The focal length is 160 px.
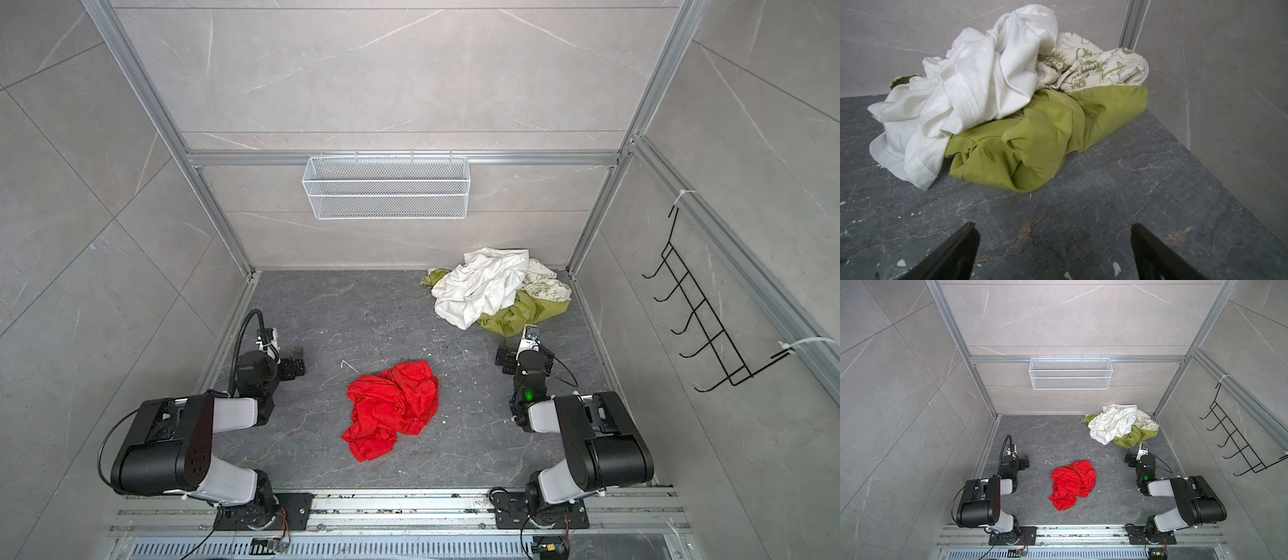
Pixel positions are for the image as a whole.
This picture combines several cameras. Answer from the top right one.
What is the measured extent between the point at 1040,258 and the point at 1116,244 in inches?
3.13

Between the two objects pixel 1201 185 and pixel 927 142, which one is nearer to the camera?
pixel 927 142

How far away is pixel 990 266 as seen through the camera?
0.151m

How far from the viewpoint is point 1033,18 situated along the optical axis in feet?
0.704

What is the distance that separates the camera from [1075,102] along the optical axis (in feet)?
0.813

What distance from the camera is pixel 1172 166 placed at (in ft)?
0.763

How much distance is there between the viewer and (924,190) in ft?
0.636

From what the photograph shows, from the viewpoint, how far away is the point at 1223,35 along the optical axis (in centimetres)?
24.5

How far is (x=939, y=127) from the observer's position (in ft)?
0.535

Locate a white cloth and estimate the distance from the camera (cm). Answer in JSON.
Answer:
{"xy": [961, 97], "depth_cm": 14.4}

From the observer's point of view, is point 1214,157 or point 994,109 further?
point 1214,157

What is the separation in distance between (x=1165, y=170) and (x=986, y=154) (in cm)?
24.4

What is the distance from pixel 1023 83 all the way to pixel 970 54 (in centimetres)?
6.2

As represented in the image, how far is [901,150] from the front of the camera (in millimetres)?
198

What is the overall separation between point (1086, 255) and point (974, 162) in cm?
14.5

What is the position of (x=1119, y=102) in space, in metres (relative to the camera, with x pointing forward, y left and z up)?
(0.212, -0.087, 0.048)

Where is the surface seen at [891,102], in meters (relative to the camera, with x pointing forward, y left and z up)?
(0.244, 0.254, 0.055)

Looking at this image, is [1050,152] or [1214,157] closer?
[1050,152]
